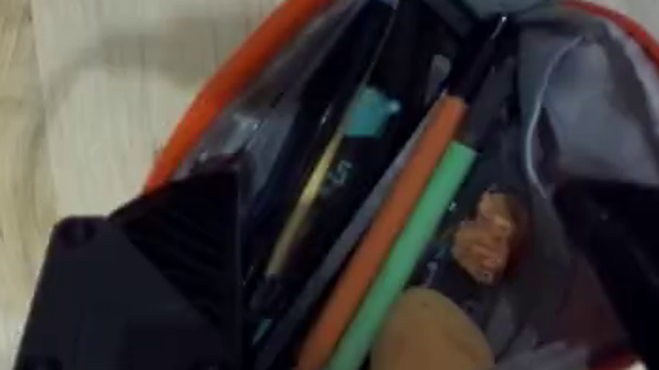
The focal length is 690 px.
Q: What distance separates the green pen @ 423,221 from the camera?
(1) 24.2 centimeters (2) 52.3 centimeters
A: (1) 24.2 centimeters
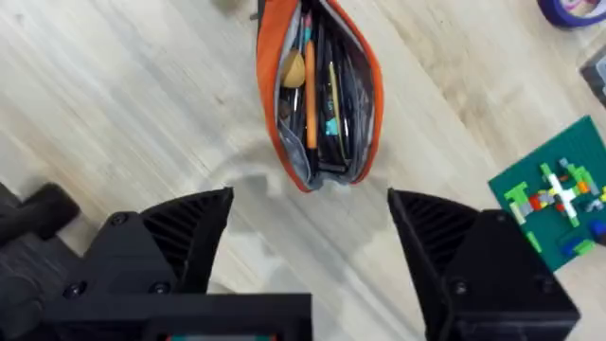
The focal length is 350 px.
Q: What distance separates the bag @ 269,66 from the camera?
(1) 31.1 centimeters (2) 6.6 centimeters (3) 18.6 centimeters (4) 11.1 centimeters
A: (1) 31.1 centimeters
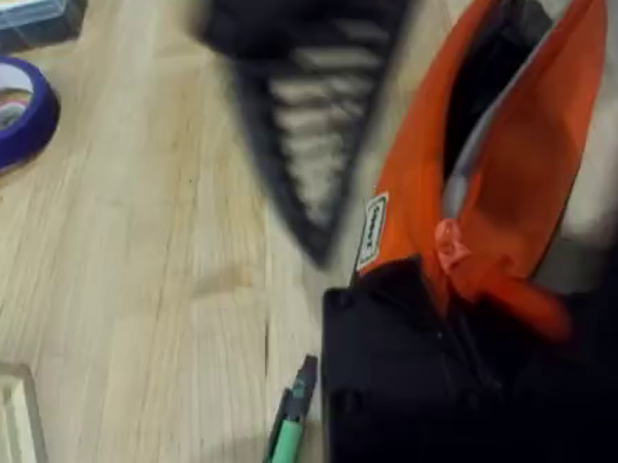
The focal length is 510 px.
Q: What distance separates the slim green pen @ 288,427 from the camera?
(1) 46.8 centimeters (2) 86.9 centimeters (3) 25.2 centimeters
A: (3) 25.2 centimeters
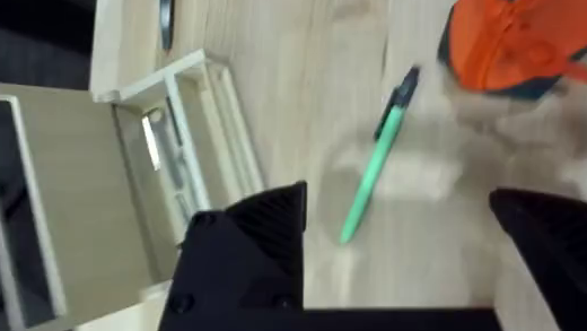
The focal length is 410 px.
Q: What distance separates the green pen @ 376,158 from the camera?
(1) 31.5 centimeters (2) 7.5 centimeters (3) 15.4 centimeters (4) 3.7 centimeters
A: (1) 31.5 centimeters
